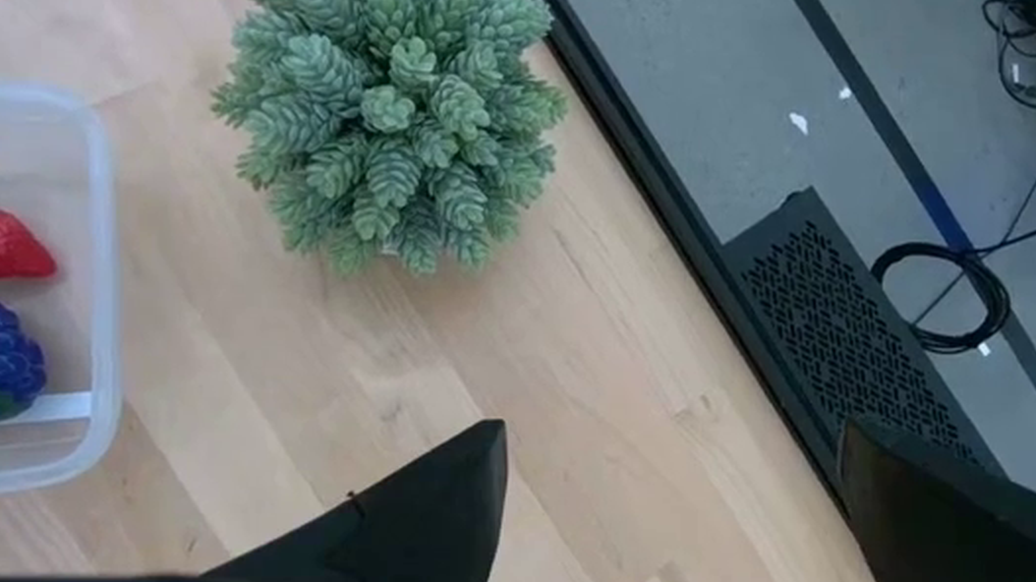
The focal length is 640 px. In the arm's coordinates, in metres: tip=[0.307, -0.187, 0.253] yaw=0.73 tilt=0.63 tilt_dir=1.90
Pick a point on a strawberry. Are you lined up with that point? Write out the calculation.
Strawberry: at (14, 256)
Where the gripper would land if lowered vertically: (500, 466)
Error right in the image: about -0.228 m
Error up in the image: about 0.090 m
Image right, in the arm's axes = (cos(yaw), sin(yaw)) = (cos(0.73), sin(0.73)) = (0.745, 0.667)
Image up, in the arm's axes = (-sin(yaw), cos(yaw)) = (-0.667, 0.745)
Move = error right * image right + error up * image up = -0.228 * (0.745, 0.667) + 0.090 * (-0.667, 0.745) = (-0.230, -0.085) m
Goal = tip + move = (0.307, -0.187) + (-0.230, -0.085) = (0.077, -0.272) m
Distance to move = sqrt((-0.230)^2 + (-0.085)^2) = 0.245 m
Lined up (within 0.02 m)? 0.245 >= 0.02, so no
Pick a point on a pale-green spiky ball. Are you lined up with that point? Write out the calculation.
Pale-green spiky ball: at (386, 97)
Where the gripper would land if lowered vertically: (500, 466)
Error right in the image: about -0.063 m
Error up in the image: about 0.133 m
Image right, in the arm's axes = (cos(yaw), sin(yaw)) = (cos(0.73), sin(0.73)) = (0.745, 0.667)
Image up, in the arm's axes = (-sin(yaw), cos(yaw)) = (-0.667, 0.745)
Move = error right * image right + error up * image up = -0.063 * (0.745, 0.667) + 0.133 * (-0.667, 0.745) = (-0.136, 0.057) m
Goal = tip + move = (0.307, -0.187) + (-0.136, 0.057) = (0.171, -0.130) m
Distance to move = sqrt((-0.136)^2 + 0.057^2) = 0.147 m
Lined up (within 0.02 m)? 0.147 >= 0.02, so no
